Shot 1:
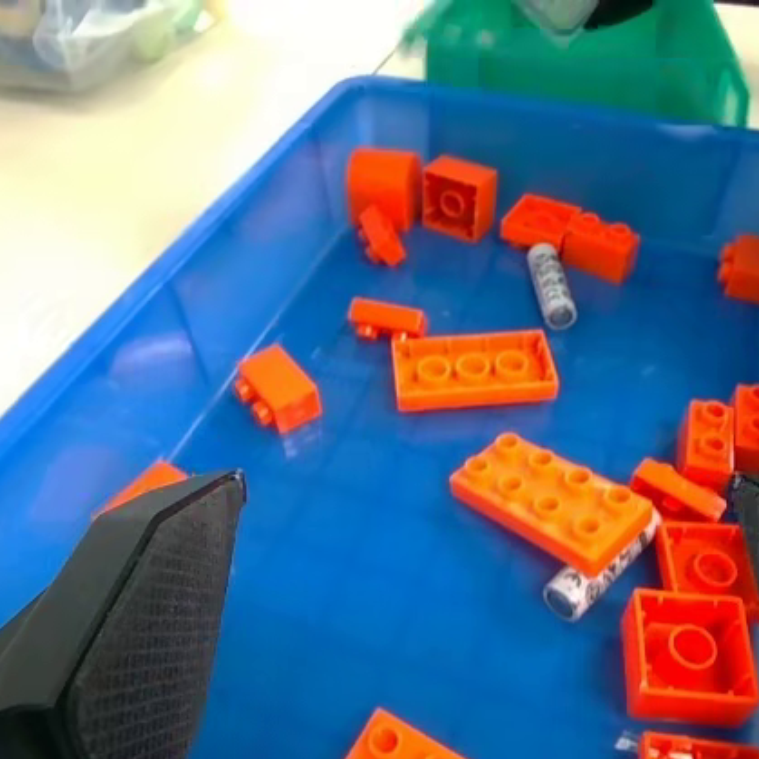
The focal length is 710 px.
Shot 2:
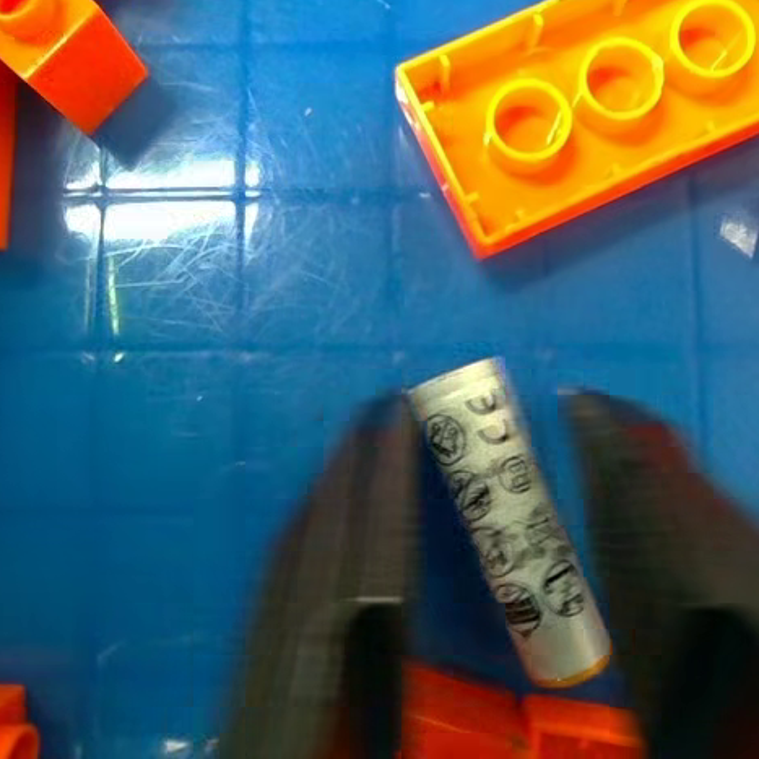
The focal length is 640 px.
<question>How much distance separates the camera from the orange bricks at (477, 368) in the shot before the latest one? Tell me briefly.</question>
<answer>260 mm or so.</answer>
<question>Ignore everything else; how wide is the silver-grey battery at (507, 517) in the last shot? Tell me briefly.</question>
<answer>Maybe 14 mm.</answer>
